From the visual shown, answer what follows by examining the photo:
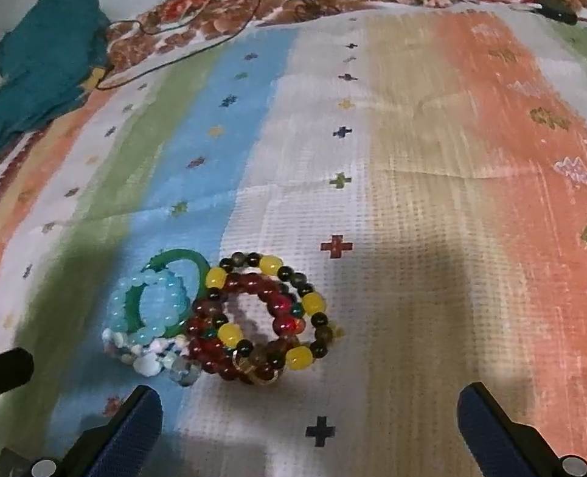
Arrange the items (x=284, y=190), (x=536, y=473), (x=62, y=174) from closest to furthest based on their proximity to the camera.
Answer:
(x=536, y=473) < (x=284, y=190) < (x=62, y=174)

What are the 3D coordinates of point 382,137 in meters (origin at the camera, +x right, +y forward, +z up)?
(0.072, 0.297, 0.085)

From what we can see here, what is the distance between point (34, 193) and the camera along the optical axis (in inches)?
17.65

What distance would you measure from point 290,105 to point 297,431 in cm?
30.7

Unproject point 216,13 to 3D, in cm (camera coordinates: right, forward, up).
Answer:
(-16.8, 68.5, 48.6)

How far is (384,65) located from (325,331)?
32.3 centimetres

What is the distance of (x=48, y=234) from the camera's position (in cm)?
36.1

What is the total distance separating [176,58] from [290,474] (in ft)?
2.17

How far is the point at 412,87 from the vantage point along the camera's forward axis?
343mm

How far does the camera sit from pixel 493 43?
38.0cm

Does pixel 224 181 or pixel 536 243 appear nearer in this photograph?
pixel 536 243

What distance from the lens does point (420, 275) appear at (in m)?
0.21

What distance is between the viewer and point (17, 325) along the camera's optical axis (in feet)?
0.94

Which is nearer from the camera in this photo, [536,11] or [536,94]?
[536,94]

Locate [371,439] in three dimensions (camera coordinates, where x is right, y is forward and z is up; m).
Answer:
(0.037, 0.159, -0.096)

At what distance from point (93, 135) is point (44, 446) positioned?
0.44 metres

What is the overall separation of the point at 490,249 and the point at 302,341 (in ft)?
0.42

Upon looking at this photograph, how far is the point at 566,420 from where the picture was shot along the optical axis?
0.442ft

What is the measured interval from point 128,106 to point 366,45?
35.6 centimetres

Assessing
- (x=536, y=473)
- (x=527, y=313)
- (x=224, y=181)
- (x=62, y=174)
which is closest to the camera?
(x=536, y=473)

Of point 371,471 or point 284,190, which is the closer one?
point 371,471

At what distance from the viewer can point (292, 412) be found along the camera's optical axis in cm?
18.1

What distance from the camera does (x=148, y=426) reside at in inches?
3.65
